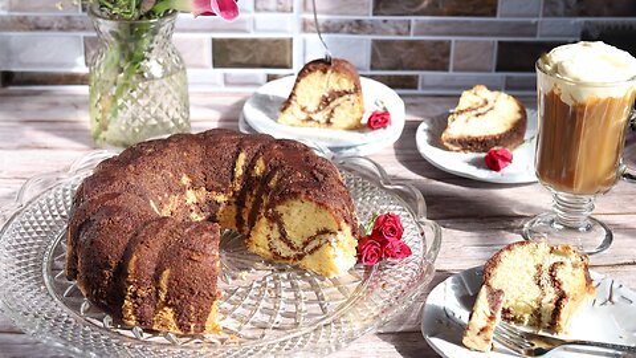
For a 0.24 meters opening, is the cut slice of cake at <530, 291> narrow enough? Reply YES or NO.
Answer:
YES.
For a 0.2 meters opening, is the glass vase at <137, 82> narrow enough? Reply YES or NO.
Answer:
YES.
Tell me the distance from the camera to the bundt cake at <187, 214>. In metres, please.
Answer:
1.37 meters.
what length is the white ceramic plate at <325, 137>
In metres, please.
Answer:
0.18 meters.
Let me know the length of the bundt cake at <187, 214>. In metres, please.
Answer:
0.26 meters.
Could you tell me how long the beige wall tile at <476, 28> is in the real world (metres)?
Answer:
0.14 meters.
